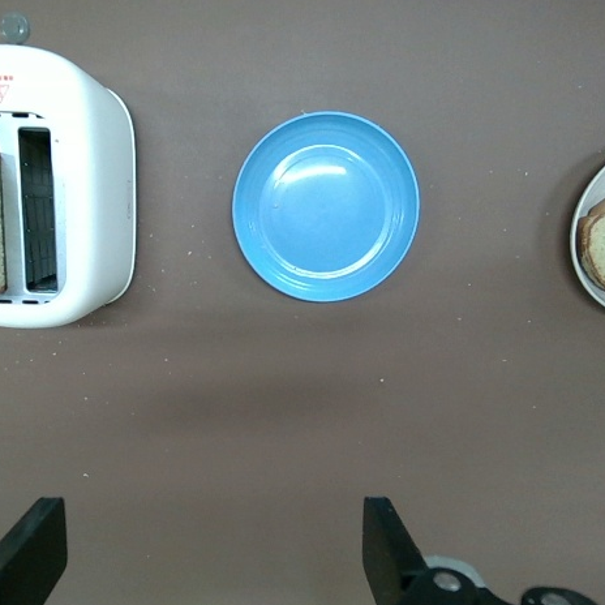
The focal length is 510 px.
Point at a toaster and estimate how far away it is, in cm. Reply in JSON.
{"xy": [22, 102], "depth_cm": 38.0}
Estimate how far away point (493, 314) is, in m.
0.585
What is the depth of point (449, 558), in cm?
65.1
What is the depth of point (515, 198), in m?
0.558
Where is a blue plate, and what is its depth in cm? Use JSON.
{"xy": [326, 200], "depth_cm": 54.8}
